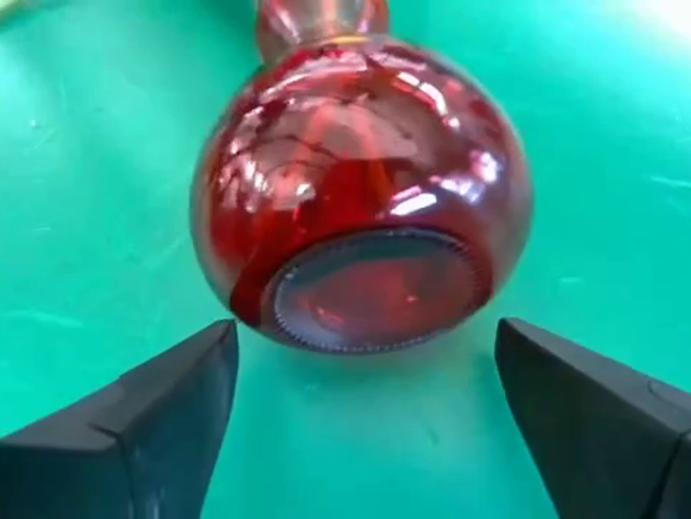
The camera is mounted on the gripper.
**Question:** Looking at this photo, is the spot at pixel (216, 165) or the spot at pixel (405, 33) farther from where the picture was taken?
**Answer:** the spot at pixel (405, 33)

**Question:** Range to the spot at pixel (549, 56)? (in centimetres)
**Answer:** 17.0 cm

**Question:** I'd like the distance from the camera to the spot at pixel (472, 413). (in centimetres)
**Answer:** 11.7 cm

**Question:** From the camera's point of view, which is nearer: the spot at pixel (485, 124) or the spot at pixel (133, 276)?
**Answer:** the spot at pixel (485, 124)

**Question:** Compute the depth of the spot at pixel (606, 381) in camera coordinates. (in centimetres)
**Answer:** 7.5 cm

